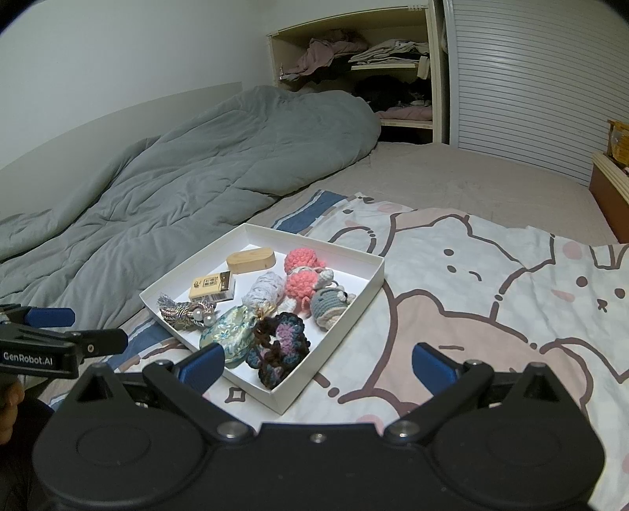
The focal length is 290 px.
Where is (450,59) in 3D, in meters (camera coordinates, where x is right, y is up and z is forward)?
(0.503, 0.832, 0.827)

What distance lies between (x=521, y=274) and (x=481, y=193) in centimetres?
36.5

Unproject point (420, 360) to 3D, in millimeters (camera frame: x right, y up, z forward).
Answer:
(42, -37, 115)

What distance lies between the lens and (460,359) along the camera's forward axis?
12.68 inches

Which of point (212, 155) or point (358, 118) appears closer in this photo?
point (212, 155)

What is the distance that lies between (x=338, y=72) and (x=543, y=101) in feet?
2.863

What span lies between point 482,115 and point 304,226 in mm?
874

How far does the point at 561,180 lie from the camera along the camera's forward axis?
2.403ft

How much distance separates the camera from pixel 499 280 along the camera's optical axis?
0.416 meters

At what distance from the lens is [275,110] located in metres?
1.023

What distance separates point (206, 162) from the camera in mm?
727

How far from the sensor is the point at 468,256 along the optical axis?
1.561 ft

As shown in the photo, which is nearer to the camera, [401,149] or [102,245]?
[102,245]

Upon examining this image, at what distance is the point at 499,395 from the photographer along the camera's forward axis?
2.99 inches

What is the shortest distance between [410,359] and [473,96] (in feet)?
3.503

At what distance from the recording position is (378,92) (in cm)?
120.8

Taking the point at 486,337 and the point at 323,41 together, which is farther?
the point at 323,41
